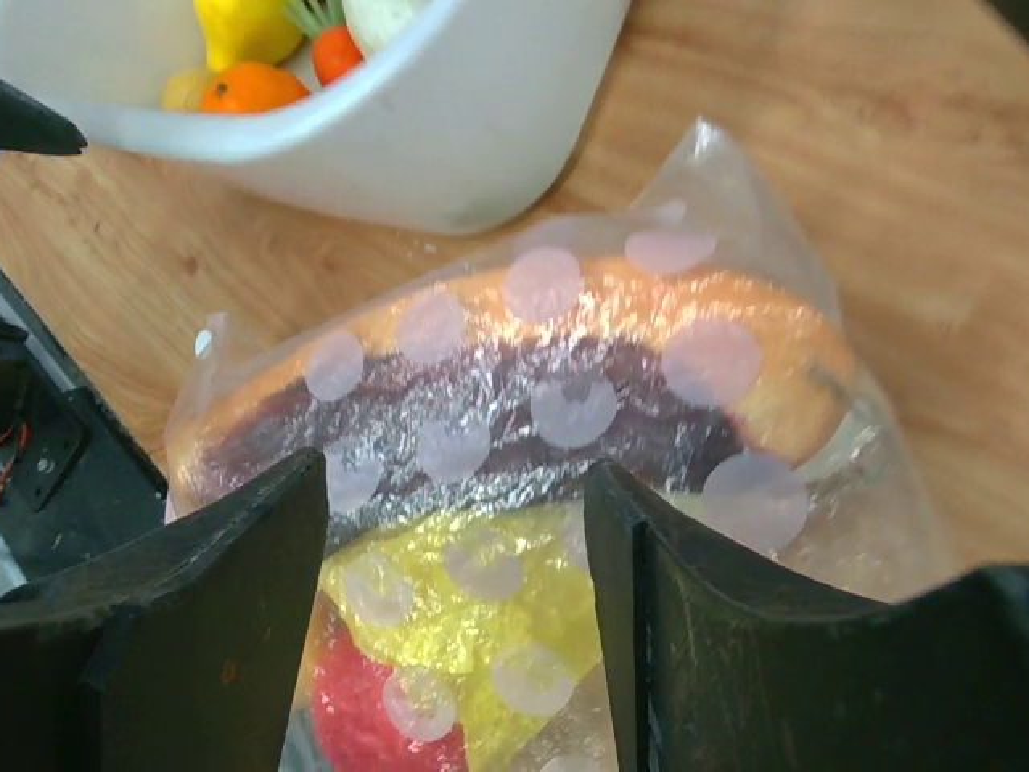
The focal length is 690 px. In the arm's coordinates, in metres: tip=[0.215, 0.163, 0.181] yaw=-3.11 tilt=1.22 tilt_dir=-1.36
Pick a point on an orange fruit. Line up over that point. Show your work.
Orange fruit: at (254, 87)
Going straight down, the gripper lands at: (558, 501)
Error right in the picture ~ -0.183 m
Error up in the picture ~ 0.246 m
Picture right, in the arm's axes = (cos(yaw), sin(yaw)) = (cos(-3.11), sin(-3.11)) = (-1.000, -0.032)
Picture up, in the arm's axes = (-sin(yaw), cos(yaw)) = (0.032, -1.000)
Move = error right * picture right + error up * picture up = -0.183 * (-1.000, -0.032) + 0.246 * (0.032, -1.000) = (0.191, -0.240) m
Target = tip + move = (0.215, 0.163) + (0.191, -0.240) = (0.406, -0.077) m
Length of the move = sqrt(0.191**2 + (-0.240)**2) = 0.307 m
Already lined up (within 0.02 m)? 0.307 >= 0.02, so no
